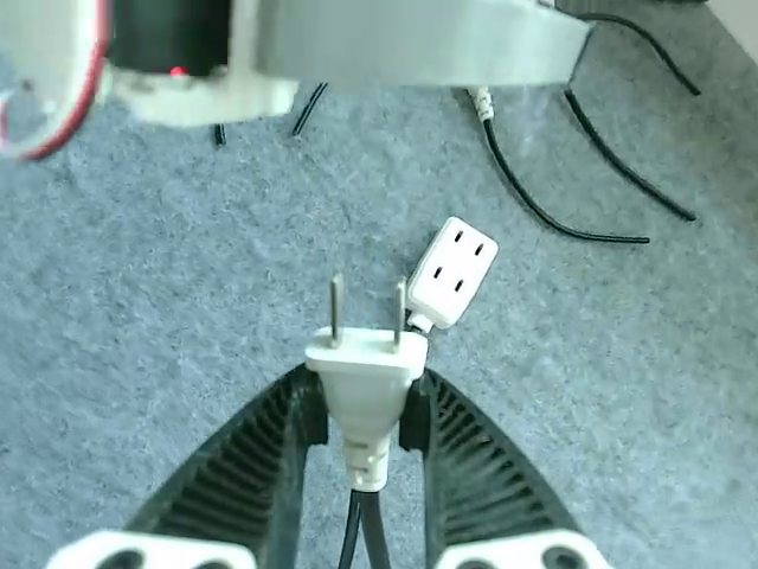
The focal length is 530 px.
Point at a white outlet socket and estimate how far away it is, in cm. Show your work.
Location: (456, 268)
Edges: (424, 315), (475, 230)
Apparent span = sqrt((475 - 424)^2 + (315 - 230)^2) = 99 px
Real span: about 4.9 cm
Distance from the camera = focal length * real span / apparent span = 530 * 4.9 / 99 = 26.2 cm
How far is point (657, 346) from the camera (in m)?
0.298
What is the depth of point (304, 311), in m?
0.252
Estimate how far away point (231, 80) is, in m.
0.099
